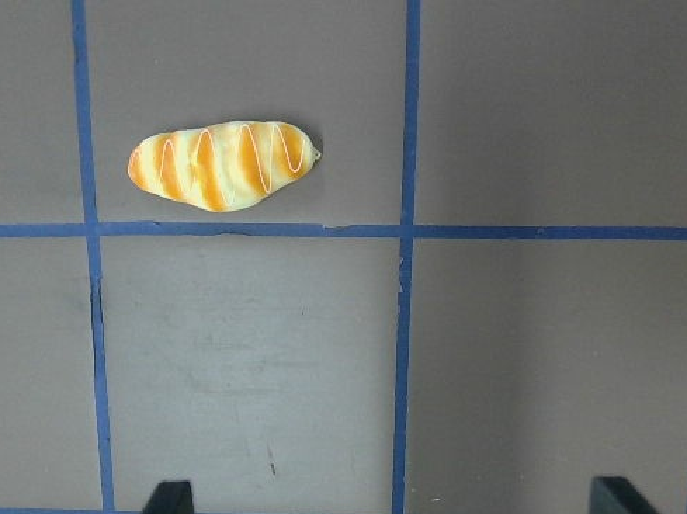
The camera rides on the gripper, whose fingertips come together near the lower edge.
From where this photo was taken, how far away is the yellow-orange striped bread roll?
approx. 0.454 meters
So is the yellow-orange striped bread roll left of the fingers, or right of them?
left
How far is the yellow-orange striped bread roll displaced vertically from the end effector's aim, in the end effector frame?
0.090 meters up
